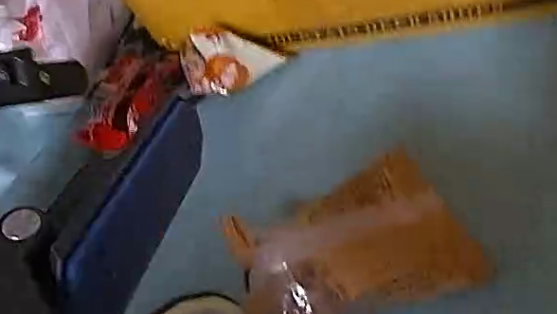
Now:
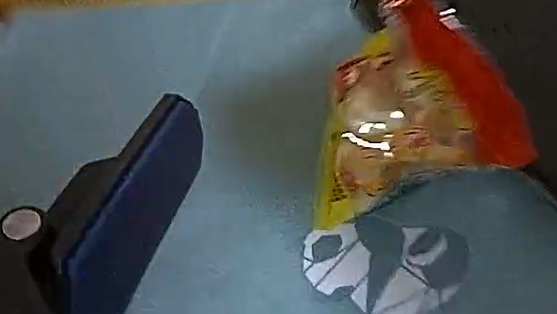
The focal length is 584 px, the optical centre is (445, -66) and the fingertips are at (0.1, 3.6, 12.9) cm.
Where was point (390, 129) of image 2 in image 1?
out of view
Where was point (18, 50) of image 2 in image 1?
[319, 77]
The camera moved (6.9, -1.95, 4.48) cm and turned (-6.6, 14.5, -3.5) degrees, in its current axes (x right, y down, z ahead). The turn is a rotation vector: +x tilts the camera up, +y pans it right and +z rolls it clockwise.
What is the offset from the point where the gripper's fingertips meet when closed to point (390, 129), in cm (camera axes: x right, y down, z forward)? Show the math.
Same point in image 1: out of view, so can't triangulate
Depth by eye ~ 16.0 cm
Right of the camera ~ -1.6 cm
Down from the camera ~ 5.6 cm
Offset = (right, down, depth) - fingertips = (-1.6, 5.6, 16.0) - (0.1, 3.6, 12.9) = (-1.7, 2.0, 3.1) cm
Would the fingertips close on that exact spot? no
